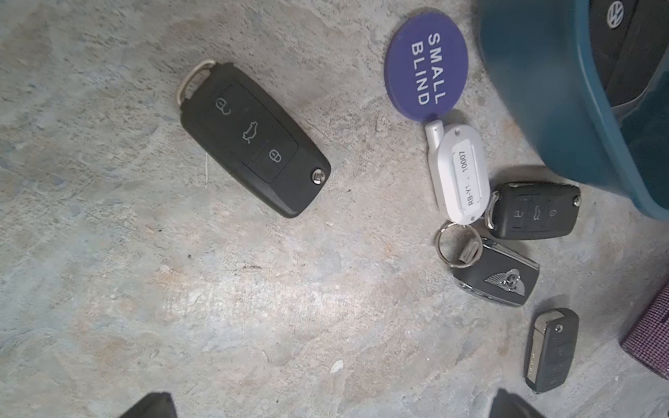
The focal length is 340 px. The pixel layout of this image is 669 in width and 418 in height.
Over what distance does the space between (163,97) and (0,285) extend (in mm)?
94

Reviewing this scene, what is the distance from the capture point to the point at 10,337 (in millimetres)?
141

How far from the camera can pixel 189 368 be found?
0.172 meters

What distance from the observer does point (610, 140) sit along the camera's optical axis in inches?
5.44

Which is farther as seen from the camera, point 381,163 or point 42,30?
point 381,163

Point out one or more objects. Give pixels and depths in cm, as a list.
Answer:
- white tag (462,174): 18.3 cm

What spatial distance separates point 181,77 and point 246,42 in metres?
0.029

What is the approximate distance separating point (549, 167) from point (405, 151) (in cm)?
9.6

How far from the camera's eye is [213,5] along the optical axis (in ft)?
0.440

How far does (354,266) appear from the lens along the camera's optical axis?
189mm

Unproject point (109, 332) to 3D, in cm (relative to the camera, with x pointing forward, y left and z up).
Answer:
(15.4, 10.1, -5.2)

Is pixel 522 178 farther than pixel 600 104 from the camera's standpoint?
Yes

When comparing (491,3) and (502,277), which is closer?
(491,3)

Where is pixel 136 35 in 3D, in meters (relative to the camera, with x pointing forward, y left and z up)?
(0.128, 0.074, 0.061)

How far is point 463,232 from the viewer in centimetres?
20.9

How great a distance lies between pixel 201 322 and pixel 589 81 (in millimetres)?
190

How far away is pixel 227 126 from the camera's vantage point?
0.133m

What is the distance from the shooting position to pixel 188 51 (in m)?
0.135
